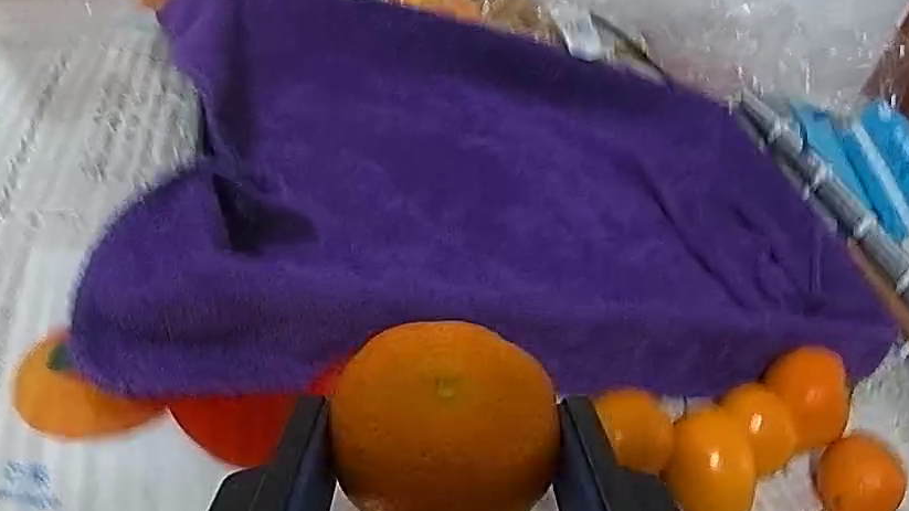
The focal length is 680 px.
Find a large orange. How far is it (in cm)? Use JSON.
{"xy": [444, 419], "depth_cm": 10.2}
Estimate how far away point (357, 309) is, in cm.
17.6
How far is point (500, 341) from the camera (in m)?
0.116
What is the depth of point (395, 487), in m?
0.101
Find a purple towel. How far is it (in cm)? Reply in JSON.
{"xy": [395, 166], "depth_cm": 28.1}
